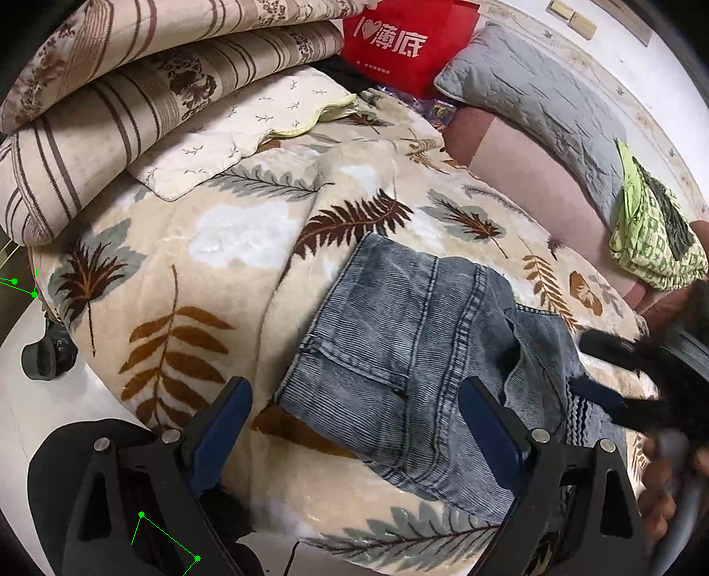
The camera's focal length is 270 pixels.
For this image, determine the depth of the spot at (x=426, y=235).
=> Around 30.6 centimeters
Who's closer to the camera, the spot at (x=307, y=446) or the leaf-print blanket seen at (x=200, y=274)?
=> The spot at (x=307, y=446)
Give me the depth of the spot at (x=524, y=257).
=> Around 37.9 centimeters
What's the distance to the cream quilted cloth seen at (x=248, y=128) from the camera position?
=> Around 29.9 centimeters
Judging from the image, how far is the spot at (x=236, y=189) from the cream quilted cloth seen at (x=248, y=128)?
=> Around 13.4 centimeters
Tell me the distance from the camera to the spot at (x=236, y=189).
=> Around 24.9 centimeters
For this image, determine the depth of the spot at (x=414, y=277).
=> Around 20.1 centimeters
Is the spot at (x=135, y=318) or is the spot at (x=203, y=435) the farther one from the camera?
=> The spot at (x=135, y=318)
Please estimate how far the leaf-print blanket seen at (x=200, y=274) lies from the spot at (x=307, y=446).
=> Around 14.4 centimeters
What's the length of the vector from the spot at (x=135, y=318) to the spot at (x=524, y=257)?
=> Around 50.3 centimeters
